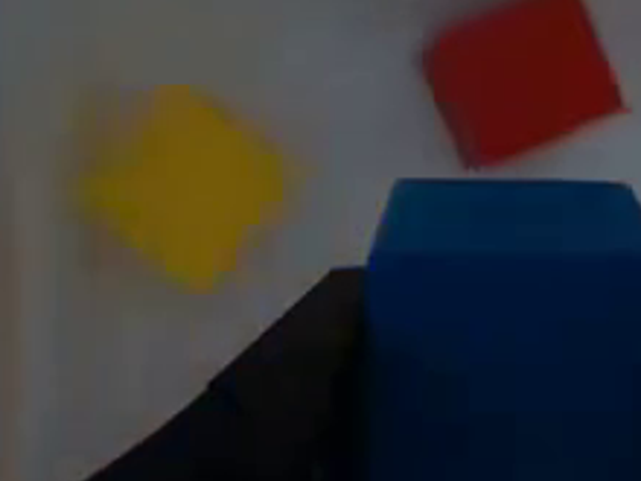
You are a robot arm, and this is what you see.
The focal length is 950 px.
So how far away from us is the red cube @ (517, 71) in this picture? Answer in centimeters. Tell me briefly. Estimated at 18.2 centimeters.
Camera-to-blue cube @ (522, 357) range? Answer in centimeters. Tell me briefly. The blue cube @ (522, 357) sits about 8.6 centimeters away.
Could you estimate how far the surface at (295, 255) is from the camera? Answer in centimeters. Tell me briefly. It's roughly 21.7 centimeters from the lens.
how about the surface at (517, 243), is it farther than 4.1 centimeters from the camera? Yep.
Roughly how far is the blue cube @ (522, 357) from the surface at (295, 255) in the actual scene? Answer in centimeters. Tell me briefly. About 13.4 centimeters.
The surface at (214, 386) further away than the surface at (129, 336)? Nope.
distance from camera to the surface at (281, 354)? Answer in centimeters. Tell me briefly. 8.4 centimeters, roughly.
